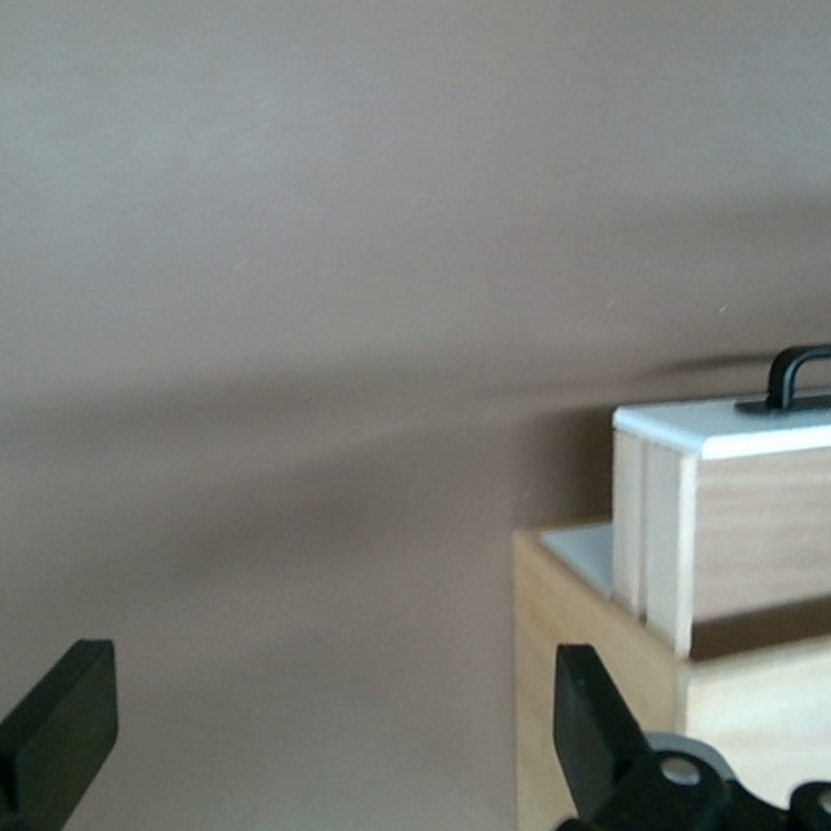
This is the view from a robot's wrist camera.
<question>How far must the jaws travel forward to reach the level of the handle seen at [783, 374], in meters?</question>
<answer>0.236 meters</answer>
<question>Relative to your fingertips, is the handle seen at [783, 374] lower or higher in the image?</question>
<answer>higher</answer>
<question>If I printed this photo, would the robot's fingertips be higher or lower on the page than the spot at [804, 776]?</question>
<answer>higher</answer>
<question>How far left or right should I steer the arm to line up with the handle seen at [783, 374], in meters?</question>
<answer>right: 0.223 meters</answer>
